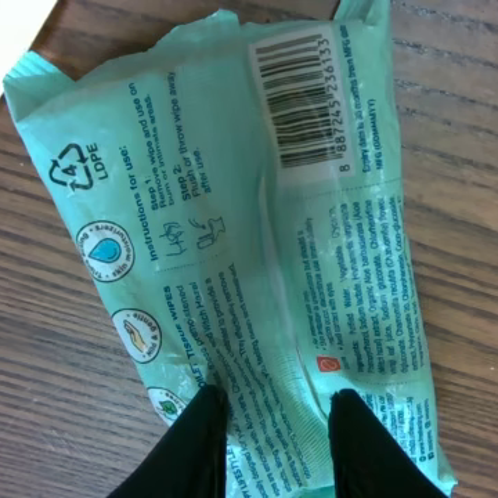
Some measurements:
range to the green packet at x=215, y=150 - 8.4 cm
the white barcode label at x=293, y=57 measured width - 1.5 cm
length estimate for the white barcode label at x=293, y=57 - 2.8 cm
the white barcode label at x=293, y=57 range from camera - 8.4 cm
